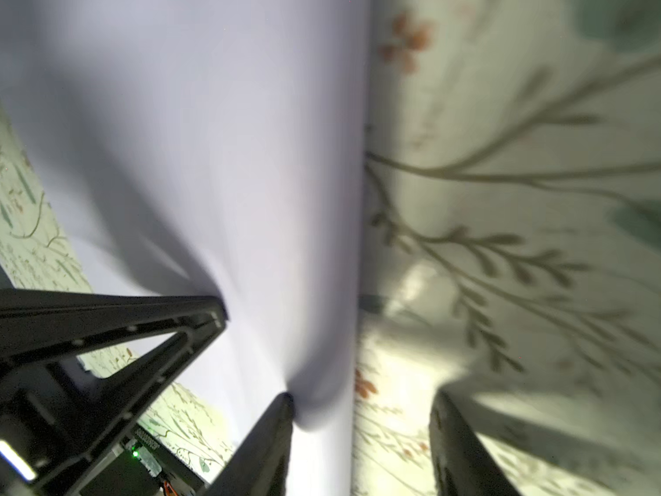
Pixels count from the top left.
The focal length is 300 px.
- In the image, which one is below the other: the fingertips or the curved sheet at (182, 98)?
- The fingertips
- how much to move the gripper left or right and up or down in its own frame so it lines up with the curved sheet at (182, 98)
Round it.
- Left 5 centimetres and up 8 centimetres
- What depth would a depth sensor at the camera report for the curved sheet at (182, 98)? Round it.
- Around 8 centimetres
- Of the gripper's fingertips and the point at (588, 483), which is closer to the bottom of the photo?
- The point at (588, 483)
